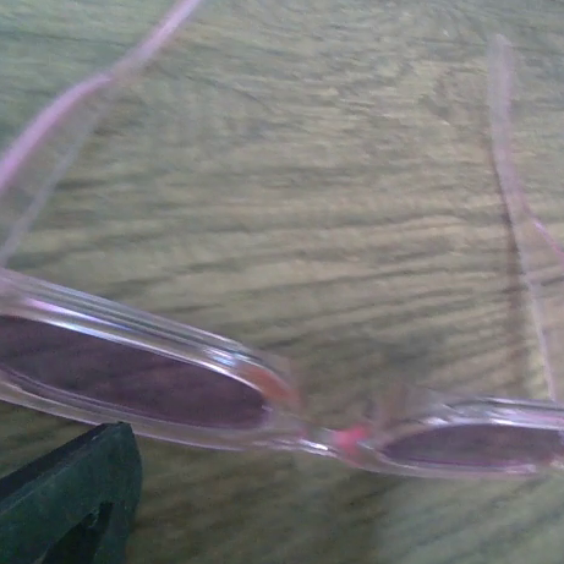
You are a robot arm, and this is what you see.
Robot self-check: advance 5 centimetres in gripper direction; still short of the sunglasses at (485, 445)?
no
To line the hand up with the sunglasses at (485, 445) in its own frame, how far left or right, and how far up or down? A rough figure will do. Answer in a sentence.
The alignment correction needed for the sunglasses at (485, 445) in the tool frame is 0.04 metres to the right and 0.03 metres down.
